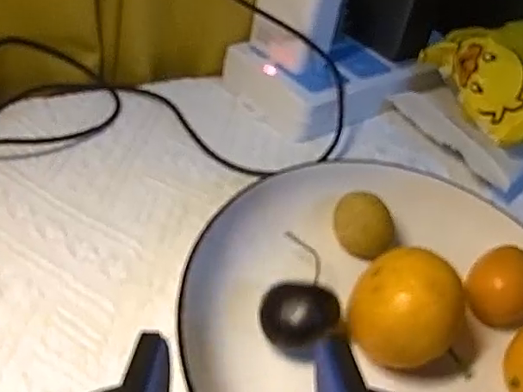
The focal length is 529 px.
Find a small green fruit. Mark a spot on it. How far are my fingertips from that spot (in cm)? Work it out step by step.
Where the fingertips would meet: pixel (237, 358), depth ≈ 13.1 cm
Small green fruit: pixel (363, 222), depth ≈ 21.3 cm
Forward = object depth - fingertip depth = 21.3 - 13.1 = 8.2 cm
Right of the fingertips ≈ 5.1 cm
Down from the fingertips ≈ -3.4 cm
Distance = sqrt(forward^2 + right^2 + down^2) = sqrt(8.2^2 + 5.1^2 + (-3.4)^2) = 10.2 cm
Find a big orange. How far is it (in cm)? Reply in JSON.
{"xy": [406, 304], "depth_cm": 16.3}
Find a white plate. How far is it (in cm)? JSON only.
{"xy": [269, 213], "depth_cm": 21.0}
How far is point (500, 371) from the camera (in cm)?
19.3
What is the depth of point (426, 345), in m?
0.17
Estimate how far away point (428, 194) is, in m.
0.24
